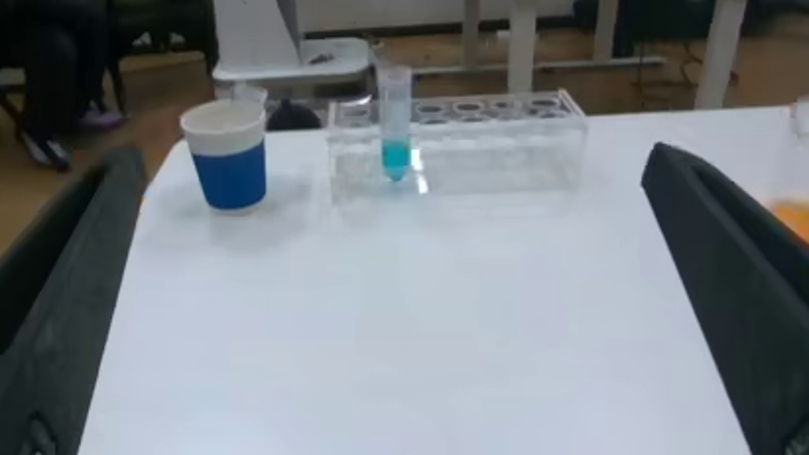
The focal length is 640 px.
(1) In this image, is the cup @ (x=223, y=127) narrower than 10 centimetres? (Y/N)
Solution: Y.
